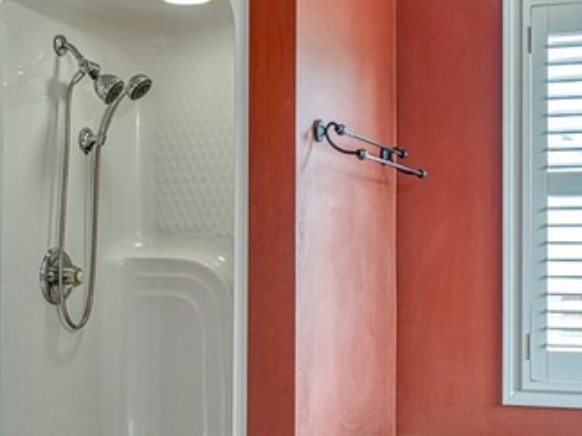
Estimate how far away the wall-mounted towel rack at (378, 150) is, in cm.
277.1
